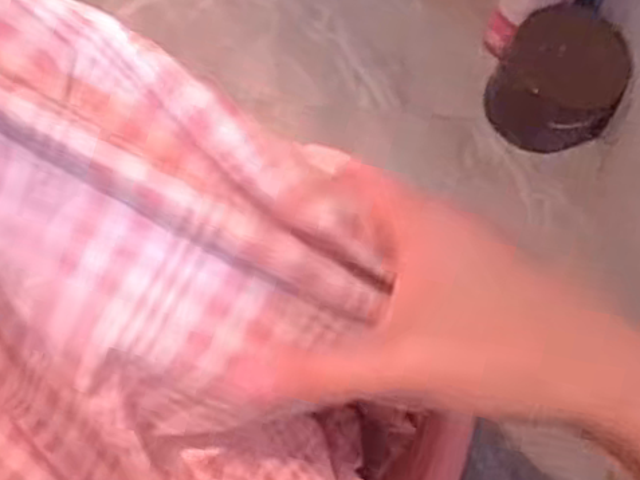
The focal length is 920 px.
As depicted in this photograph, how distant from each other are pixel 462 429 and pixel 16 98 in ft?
1.348

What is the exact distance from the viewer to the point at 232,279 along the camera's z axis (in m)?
0.348

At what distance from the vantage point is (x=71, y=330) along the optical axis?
0.348m

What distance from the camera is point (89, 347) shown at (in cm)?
34.5

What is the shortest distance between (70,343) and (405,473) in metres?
0.336

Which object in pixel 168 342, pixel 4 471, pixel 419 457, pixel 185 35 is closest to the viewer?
pixel 168 342

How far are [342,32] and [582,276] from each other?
314mm

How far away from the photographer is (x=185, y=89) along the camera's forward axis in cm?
32.2

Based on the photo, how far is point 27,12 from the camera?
0.321 m

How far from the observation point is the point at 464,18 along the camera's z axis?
0.898m

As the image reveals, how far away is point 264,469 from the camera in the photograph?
481 mm

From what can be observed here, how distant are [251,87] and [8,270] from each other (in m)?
0.550

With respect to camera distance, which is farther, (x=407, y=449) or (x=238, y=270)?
(x=407, y=449)

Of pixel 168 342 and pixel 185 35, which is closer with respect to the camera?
pixel 168 342

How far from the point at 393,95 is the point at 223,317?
1.863 ft

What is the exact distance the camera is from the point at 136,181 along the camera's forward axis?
0.311m

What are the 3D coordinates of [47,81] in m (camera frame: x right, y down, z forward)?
(-0.101, -0.059, 0.333)

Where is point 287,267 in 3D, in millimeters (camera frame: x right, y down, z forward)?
(-12, 10, 321)

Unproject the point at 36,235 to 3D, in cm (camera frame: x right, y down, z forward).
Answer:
(-10.9, -0.2, 34.4)

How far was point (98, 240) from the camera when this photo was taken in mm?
346

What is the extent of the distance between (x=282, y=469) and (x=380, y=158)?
424 millimetres

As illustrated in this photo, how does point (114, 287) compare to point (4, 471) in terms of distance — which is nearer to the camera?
point (114, 287)

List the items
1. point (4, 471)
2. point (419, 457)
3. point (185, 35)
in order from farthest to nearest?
point (185, 35) → point (419, 457) → point (4, 471)
